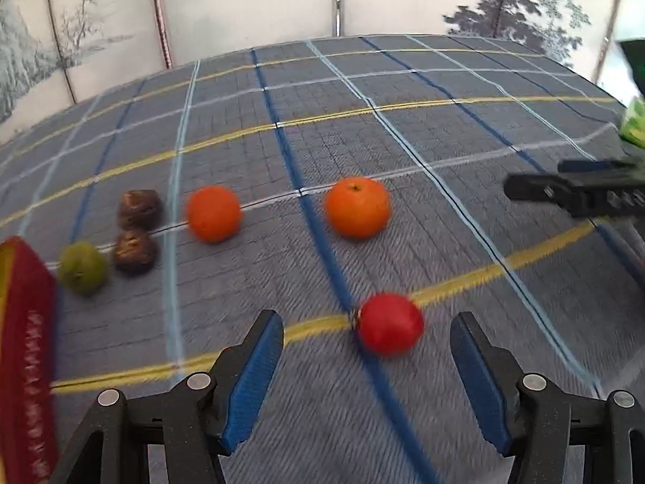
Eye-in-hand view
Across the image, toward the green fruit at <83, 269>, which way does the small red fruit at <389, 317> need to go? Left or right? left
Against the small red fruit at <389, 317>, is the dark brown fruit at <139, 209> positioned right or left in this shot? left
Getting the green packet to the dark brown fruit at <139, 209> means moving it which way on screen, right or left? left
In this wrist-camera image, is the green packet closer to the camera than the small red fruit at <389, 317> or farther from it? farther
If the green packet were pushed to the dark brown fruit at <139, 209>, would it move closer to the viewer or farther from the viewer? closer
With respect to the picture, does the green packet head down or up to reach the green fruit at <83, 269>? down
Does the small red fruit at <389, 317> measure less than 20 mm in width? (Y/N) N
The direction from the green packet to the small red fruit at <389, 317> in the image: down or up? down
